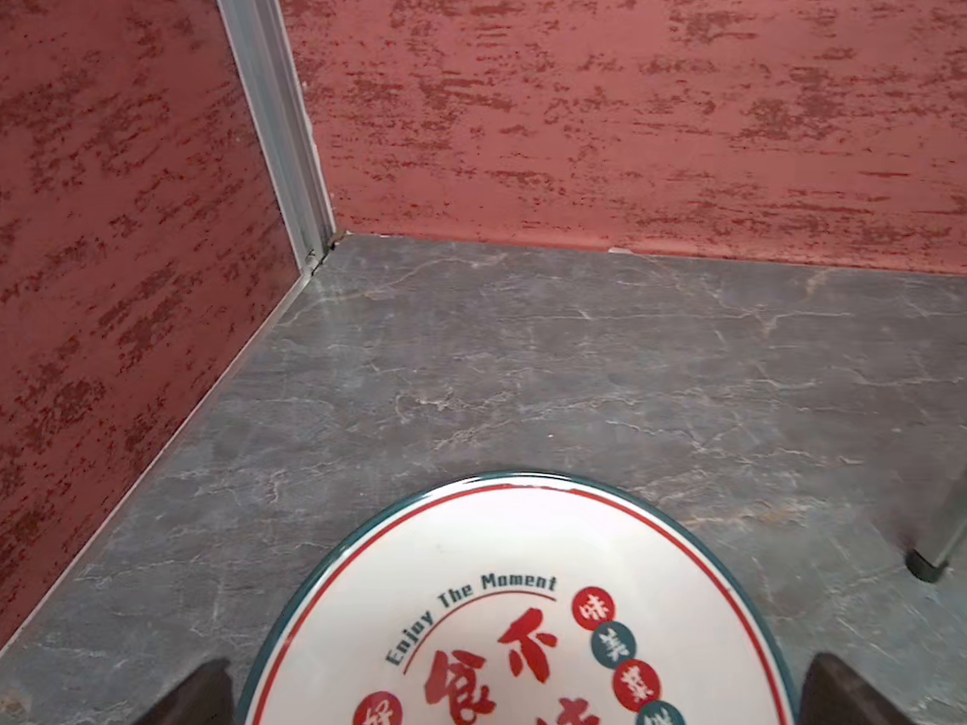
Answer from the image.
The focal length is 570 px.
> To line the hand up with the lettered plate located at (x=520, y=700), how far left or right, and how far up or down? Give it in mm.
right by 1mm, down by 122mm
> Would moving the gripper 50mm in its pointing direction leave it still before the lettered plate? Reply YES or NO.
YES
